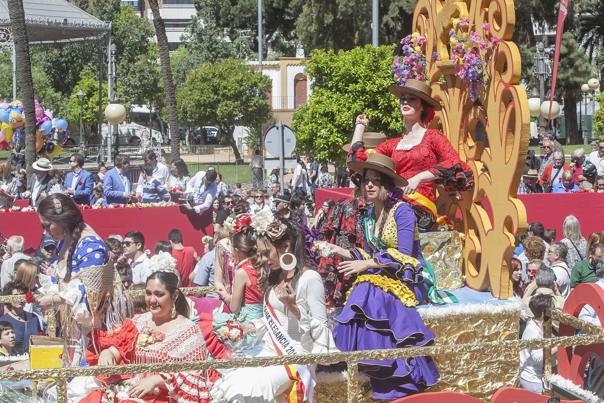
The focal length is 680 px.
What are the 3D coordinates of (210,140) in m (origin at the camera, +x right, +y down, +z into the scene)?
(-6.72, -4.49, 50.31)

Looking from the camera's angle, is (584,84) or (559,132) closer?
(584,84)

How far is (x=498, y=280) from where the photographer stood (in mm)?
5684

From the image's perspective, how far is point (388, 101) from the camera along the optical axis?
15375 millimetres

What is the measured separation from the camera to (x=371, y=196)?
488cm

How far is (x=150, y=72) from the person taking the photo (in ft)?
147

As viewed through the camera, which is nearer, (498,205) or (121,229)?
(498,205)

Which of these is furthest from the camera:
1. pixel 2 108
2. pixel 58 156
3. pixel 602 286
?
pixel 58 156

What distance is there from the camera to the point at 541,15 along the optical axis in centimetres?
2969

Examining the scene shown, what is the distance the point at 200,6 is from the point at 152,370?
5295 cm

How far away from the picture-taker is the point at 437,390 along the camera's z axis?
4719mm

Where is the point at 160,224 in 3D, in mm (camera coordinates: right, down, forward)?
(-2420, 387, 11734)

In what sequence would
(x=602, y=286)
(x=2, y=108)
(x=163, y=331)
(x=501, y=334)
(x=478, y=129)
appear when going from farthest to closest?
(x=2, y=108) → (x=478, y=129) → (x=602, y=286) → (x=501, y=334) → (x=163, y=331)

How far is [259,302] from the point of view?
214 inches

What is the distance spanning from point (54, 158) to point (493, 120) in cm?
2917

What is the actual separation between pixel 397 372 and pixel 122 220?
26.4ft

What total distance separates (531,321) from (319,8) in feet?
77.0

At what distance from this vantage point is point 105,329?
454 centimetres

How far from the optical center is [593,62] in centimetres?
4197

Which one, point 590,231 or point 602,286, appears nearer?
point 602,286

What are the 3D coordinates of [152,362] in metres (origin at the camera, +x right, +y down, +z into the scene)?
(-0.89, 0.96, 4.10)

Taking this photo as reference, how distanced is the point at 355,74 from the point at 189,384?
12.1 m

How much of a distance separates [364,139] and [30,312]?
11.9 ft
